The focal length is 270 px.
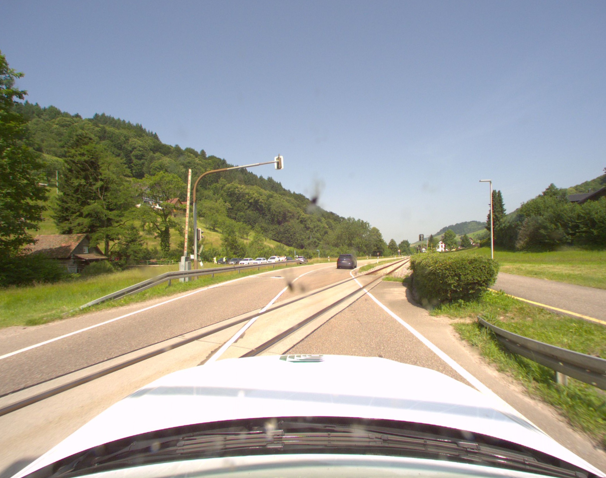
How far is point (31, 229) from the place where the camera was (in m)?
20.1

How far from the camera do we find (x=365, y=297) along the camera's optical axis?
9126 millimetres

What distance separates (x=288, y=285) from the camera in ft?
40.1

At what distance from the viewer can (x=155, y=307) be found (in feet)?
24.4

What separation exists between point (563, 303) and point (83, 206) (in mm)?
58577

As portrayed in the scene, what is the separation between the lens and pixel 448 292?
6781 millimetres

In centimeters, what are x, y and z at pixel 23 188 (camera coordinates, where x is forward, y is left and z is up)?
(1910, 2007, 355)

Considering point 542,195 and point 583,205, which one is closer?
point 583,205

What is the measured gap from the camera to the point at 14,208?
19284mm

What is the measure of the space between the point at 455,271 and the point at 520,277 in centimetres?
708

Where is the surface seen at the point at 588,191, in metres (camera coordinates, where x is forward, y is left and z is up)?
(67.02, -68.54, 11.06)

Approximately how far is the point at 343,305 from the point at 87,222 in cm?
5019

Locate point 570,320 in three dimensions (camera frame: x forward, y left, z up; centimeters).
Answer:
(480, -473, -143)

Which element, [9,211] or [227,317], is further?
[9,211]

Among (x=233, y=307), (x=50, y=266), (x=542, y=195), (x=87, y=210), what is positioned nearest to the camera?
(x=233, y=307)

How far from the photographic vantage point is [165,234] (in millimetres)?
61100

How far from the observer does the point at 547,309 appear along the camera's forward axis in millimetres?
5725

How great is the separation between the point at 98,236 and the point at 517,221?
288ft

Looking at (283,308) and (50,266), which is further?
(50,266)

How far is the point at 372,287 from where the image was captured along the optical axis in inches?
463

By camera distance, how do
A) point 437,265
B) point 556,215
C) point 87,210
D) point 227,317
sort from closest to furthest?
point 227,317
point 437,265
point 87,210
point 556,215

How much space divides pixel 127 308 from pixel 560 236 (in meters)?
75.0

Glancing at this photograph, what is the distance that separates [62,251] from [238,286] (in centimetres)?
4385
